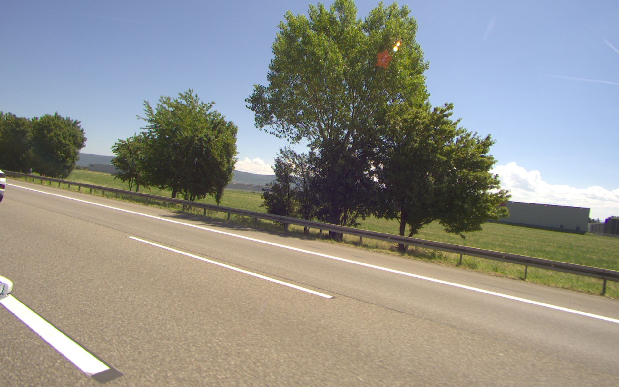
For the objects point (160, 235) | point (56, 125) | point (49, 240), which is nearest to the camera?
point (49, 240)

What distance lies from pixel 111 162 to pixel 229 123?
589 inches

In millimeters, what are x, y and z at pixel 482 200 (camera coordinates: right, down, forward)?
(8534, -102, 15815)

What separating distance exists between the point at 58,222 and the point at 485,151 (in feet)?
61.5

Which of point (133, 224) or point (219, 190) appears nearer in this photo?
point (133, 224)

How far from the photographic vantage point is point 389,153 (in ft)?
57.1

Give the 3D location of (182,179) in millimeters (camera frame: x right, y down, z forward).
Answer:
(-10699, -1852, 26544)

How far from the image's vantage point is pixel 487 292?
25.9 ft

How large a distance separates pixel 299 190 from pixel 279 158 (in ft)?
8.92

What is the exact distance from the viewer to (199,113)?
28507 mm

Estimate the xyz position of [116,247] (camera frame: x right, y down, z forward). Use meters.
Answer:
(-4.29, 0.97, 7.03)

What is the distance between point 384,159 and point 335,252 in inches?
363

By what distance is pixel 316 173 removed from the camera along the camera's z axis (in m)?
19.0

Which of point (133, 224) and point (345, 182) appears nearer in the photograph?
point (133, 224)

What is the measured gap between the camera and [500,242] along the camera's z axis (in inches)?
1621

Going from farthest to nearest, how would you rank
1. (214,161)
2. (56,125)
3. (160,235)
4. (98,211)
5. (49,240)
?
(56,125)
(214,161)
(98,211)
(160,235)
(49,240)

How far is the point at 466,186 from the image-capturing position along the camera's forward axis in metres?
16.2

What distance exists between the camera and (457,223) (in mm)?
16391

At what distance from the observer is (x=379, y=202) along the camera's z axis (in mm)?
17261

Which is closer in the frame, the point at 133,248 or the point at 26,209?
the point at 133,248

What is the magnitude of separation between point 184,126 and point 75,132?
27.5m

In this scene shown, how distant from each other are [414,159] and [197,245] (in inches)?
479

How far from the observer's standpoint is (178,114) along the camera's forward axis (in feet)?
91.8
